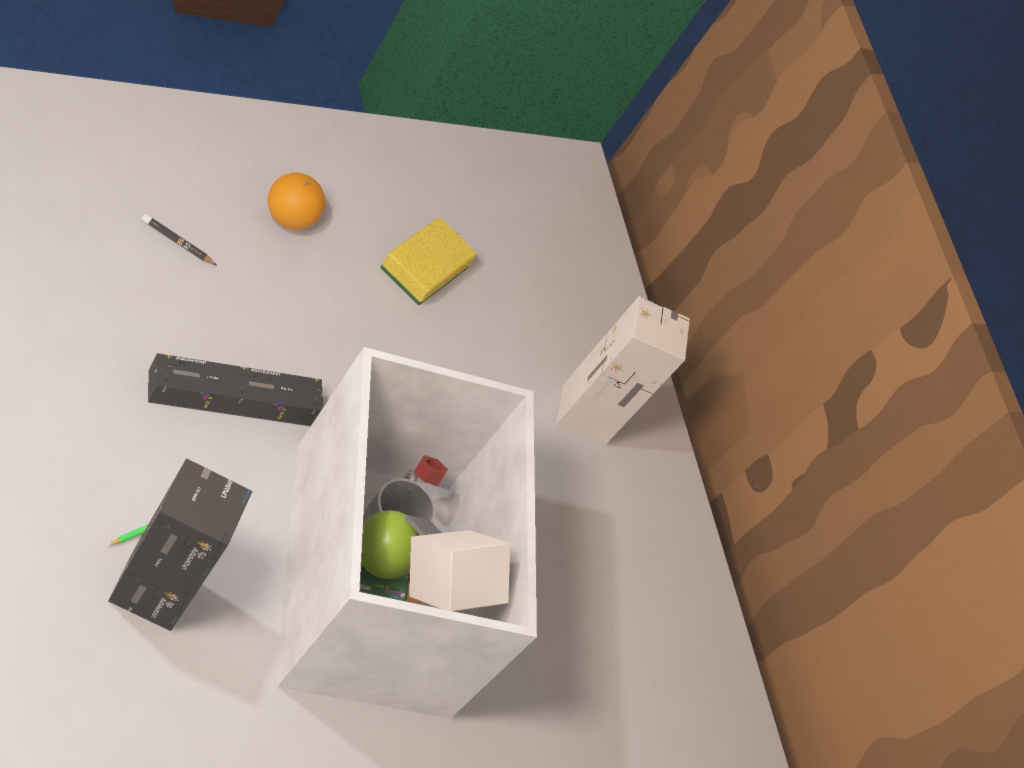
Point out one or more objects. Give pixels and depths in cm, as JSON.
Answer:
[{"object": "box", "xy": [623, 370], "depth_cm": 206.7}]

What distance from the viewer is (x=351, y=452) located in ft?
5.785

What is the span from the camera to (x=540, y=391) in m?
2.189

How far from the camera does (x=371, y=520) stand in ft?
5.958

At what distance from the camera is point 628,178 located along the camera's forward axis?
2.509m

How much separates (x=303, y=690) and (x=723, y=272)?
2.747 feet

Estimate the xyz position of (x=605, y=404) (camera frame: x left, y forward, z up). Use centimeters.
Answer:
(-11.6, 212.3, -2.6)

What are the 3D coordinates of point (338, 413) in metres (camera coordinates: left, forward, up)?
(0.188, 1.847, -0.032)

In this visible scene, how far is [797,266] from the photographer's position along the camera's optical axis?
2144 millimetres

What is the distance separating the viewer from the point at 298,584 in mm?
1829

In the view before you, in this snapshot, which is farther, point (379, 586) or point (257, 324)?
point (257, 324)

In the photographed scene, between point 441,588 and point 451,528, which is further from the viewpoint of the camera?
point 451,528

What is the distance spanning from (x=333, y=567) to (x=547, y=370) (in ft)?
1.892

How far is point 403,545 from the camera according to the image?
1.799 m

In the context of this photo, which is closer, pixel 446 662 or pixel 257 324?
pixel 446 662

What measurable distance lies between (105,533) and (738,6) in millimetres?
1094

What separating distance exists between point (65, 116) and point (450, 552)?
792 mm

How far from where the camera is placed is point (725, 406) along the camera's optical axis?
2269mm
